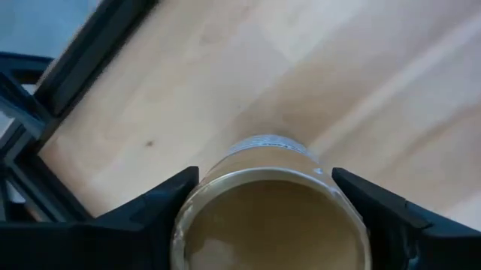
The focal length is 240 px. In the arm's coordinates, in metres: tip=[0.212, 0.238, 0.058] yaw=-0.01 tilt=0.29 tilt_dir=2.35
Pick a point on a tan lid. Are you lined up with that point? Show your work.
Tan lid: at (268, 217)
Going straight down, the gripper lands at: (265, 180)
Error right in the picture: about 0.004 m
Error up in the picture: about -0.005 m
Picture right, in the arm's axes = (cos(yaw), sin(yaw)) = (cos(-0.01), sin(-0.01)) = (1.000, -0.010)
Picture up, in the arm's axes = (-sin(yaw), cos(yaw)) = (0.010, 1.000)
Move = error right * picture right + error up * picture up = 0.004 * (1.000, -0.010) + (-0.005) * (0.010, 1.000) = (0.004, -0.005) m
New position = tip + move = (0.212, 0.238) + (0.004, -0.005) = (0.216, 0.233) m
Length of the move = sqrt(0.004^2 + (-0.005)^2) = 0.006 m
Lined up (within 0.02 m)? 0.006 < 0.02, so yes
